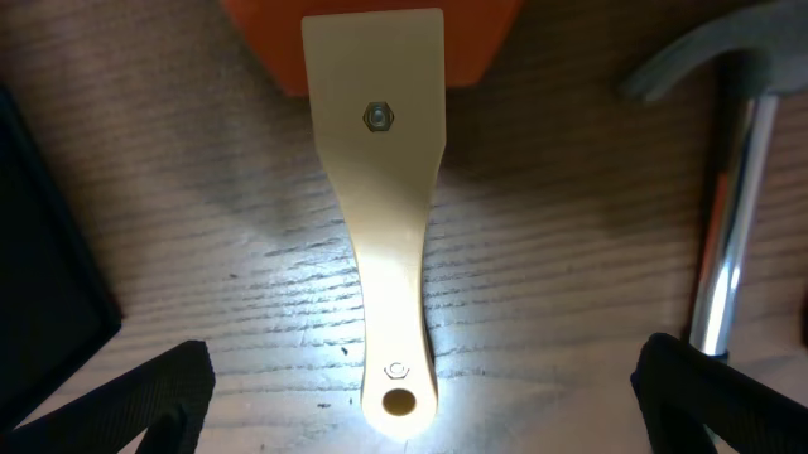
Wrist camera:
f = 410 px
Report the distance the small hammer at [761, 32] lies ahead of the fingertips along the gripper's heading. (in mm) 40 millimeters
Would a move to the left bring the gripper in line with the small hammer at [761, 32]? no
